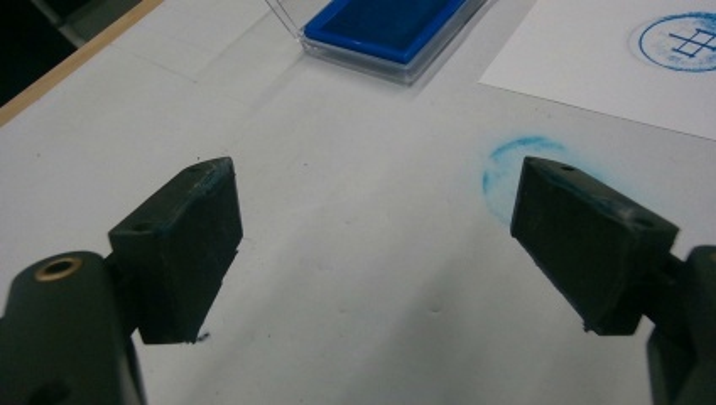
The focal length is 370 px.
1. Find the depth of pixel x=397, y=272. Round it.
15 centimetres.
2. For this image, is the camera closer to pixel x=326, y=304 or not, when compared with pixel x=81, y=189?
Yes.
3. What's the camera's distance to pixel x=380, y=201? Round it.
17 centimetres.
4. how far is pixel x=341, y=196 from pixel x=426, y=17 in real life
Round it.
12 centimetres.
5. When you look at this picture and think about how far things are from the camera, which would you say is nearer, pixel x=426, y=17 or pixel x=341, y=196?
Pixel x=341, y=196.
